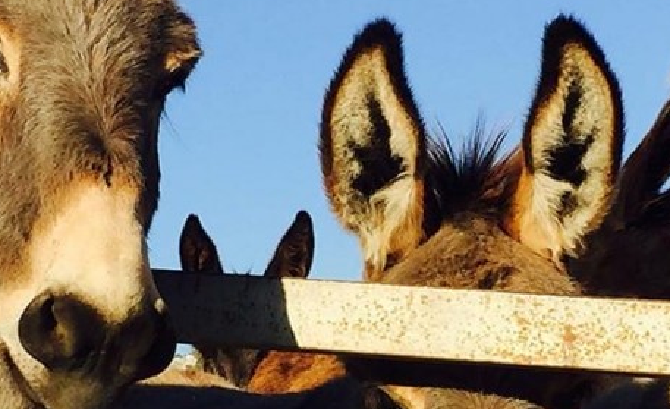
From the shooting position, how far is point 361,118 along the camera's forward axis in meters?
4.27

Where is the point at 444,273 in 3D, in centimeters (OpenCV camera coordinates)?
(30, 19, 414)

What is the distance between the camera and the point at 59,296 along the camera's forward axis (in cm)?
319

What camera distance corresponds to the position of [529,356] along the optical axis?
3519 millimetres

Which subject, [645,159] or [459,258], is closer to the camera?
[459,258]

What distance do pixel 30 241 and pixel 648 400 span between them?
81.8 inches

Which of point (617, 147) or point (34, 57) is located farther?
point (617, 147)

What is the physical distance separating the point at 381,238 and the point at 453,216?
0.23 metres

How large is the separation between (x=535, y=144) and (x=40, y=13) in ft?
4.74

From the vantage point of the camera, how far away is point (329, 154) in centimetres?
431

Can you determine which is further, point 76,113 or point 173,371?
point 173,371

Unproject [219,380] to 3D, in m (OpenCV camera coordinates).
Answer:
(-0.53, 0.80, 7.01)

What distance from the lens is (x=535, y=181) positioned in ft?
14.3

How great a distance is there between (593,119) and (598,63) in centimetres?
16

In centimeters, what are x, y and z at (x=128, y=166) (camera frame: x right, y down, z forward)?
(-46, -9, 348)

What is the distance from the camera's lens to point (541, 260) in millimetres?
4333

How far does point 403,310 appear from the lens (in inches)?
142

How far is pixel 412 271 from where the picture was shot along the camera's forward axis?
4.19 m

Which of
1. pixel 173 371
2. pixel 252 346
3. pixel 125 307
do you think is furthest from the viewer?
pixel 173 371

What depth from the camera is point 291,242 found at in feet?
27.5

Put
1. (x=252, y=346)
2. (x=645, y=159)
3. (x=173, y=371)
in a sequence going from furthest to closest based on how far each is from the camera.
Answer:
1. (x=173, y=371)
2. (x=645, y=159)
3. (x=252, y=346)

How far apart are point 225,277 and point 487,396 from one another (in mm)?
732

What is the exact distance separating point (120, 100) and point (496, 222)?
1.33 metres
